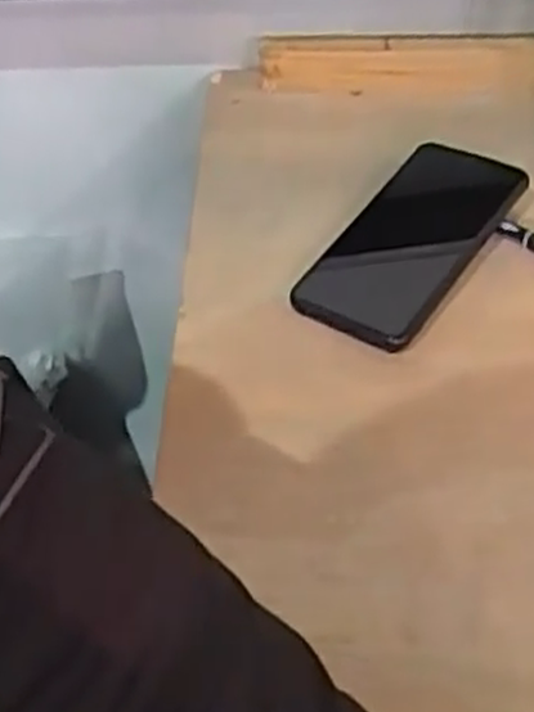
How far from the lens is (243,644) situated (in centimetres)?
25.7

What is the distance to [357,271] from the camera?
2.743 feet

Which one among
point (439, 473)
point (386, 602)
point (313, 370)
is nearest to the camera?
point (386, 602)

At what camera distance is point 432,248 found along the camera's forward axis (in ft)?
2.73

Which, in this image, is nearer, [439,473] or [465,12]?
[439,473]

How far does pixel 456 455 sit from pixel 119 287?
0.51 meters

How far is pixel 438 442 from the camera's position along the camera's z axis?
0.47 m

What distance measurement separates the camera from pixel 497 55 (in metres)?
0.71

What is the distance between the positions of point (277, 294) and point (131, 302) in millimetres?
399

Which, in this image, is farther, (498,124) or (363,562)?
(498,124)

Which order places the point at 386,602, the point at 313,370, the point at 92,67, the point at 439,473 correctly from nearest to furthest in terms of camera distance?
the point at 386,602 → the point at 439,473 → the point at 313,370 → the point at 92,67

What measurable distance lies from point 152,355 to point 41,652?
731 mm

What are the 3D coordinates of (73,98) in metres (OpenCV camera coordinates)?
(-0.155, -0.207, 0.746)

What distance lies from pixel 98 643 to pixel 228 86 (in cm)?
55.9

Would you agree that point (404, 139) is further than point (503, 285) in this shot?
Yes

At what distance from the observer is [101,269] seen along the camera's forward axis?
89.0 cm

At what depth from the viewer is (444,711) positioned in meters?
0.38

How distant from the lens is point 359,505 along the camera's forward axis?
17.62 inches

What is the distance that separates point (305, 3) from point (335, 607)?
1.431 feet

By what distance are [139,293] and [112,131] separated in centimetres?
18.2

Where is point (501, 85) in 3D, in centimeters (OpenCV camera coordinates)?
(17.5, -20.2, 69.2)

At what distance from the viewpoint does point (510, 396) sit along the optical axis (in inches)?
19.24

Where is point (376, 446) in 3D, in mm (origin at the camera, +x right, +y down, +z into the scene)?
(55, 45, 471)
